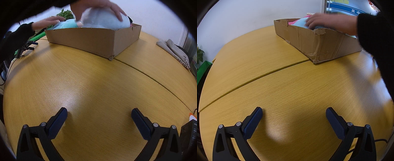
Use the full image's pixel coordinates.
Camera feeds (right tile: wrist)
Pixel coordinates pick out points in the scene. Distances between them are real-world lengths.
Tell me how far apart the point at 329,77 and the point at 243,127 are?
0.660 ft

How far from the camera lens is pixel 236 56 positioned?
26.5 cm

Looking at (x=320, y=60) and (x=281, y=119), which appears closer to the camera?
(x=281, y=119)

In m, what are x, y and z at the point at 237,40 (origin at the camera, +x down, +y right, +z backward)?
(-0.400, -0.509, -0.447)

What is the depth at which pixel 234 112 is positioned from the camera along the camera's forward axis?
124mm

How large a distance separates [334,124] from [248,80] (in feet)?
0.689

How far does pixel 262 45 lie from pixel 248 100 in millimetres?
273

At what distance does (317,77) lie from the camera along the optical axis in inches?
7.06

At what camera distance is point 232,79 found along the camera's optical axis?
18.0cm

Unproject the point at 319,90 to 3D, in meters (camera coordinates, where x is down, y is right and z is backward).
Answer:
(0.013, 0.055, -0.157)

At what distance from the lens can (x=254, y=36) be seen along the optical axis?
0.429 meters

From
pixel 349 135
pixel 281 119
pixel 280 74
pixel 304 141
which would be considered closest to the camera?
pixel 349 135

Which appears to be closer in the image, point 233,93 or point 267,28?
point 233,93

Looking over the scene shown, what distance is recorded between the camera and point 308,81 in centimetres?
17.3

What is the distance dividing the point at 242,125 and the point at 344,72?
0.878 ft

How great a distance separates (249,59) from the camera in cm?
23.6

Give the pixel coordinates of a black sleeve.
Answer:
[375,37]

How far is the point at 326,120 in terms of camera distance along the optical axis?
0.118 m
